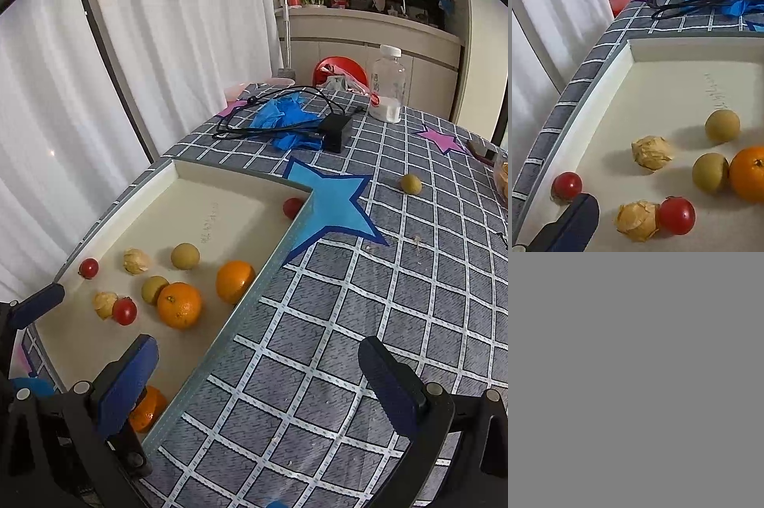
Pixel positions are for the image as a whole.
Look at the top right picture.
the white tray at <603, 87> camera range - 26.9 centimeters.
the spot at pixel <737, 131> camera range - 19.0 centimeters.
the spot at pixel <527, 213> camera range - 17.8 centimeters.
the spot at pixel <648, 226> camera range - 15.5 centimeters.
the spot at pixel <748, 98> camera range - 22.1 centimeters.
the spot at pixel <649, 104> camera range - 25.7 centimeters.
